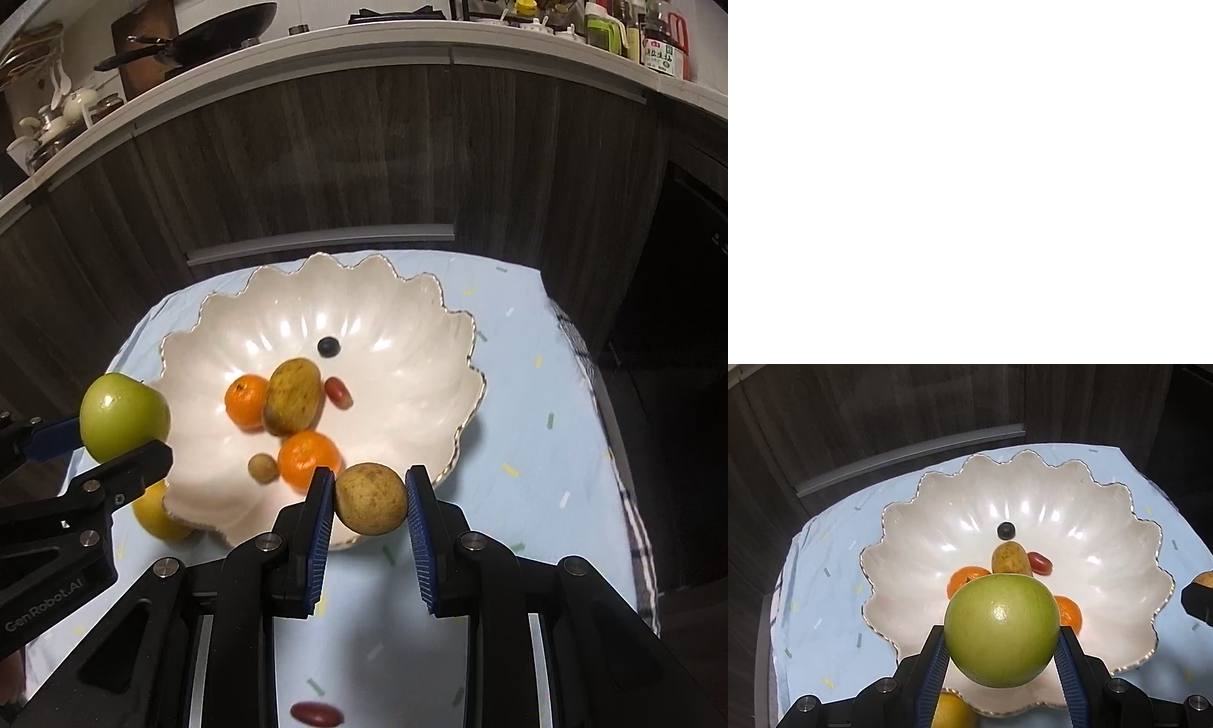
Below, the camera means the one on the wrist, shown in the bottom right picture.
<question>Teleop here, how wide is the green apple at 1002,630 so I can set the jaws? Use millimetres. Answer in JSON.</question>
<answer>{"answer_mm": 44}</answer>
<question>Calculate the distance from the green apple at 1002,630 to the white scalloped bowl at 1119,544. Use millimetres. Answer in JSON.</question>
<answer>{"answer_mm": 230}</answer>
